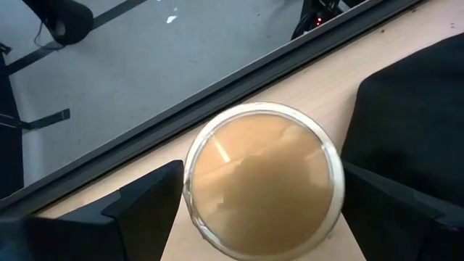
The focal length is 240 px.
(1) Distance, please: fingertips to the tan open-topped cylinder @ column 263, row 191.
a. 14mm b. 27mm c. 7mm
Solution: b
